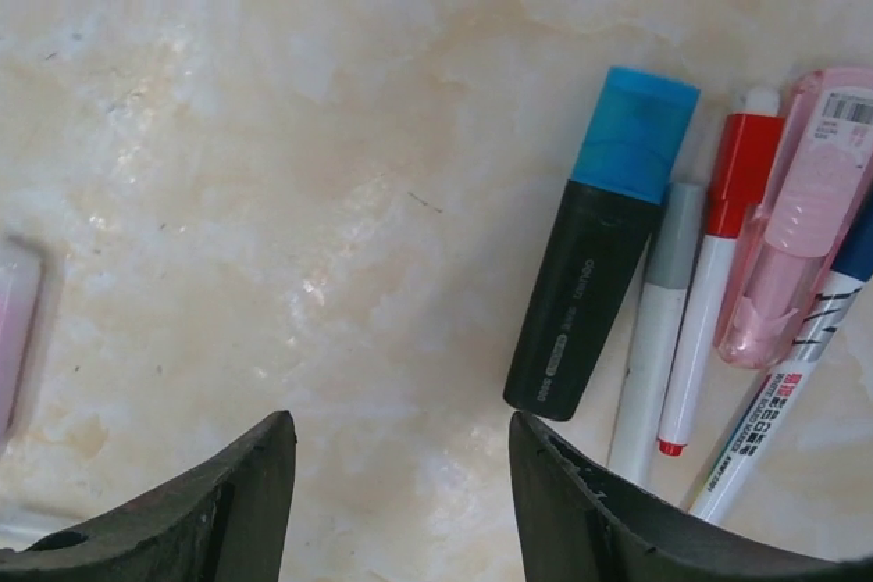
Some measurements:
[request] My fingers vs the blue cap at [645, 107]: how far apart, left to right? Reply in plain English.
[reply] Compared with the fingertips, the blue cap at [645, 107] sits off to the side by 6.6cm right.
[request] does the tool need to go right to center on the black marker at [608, 211]
Reply YES or NO.
[reply] YES
